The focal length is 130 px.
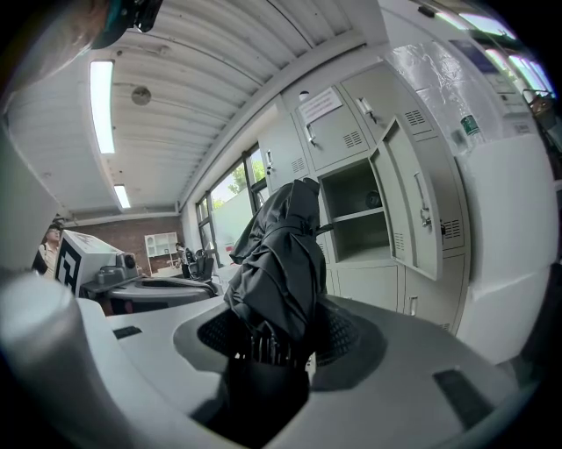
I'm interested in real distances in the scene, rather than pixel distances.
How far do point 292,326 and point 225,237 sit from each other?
5.734ft

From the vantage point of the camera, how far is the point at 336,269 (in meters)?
0.573

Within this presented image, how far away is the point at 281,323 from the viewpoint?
6.9cm

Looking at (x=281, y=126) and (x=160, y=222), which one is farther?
(x=160, y=222)

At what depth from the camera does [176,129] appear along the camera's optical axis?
1414 millimetres

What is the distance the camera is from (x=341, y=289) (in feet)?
1.846

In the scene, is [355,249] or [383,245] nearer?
[383,245]

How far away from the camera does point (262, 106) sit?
1315mm

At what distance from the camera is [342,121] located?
19.01 inches

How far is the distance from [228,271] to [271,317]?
66.44 inches

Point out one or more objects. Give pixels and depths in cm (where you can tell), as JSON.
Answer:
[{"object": "open locker", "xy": [353, 201], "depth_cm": 80.8}, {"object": "folded black umbrella", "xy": [283, 250]}]

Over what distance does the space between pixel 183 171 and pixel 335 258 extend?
11.036ft

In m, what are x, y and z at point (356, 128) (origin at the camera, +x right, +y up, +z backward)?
(0.322, 0.417, -0.452)

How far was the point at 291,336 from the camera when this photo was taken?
6.7cm

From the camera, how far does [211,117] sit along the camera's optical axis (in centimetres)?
145.8

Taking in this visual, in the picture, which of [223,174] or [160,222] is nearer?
[223,174]

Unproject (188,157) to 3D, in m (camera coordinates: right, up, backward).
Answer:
(-1.809, 1.319, -2.104)

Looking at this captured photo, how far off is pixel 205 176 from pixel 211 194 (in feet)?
2.224
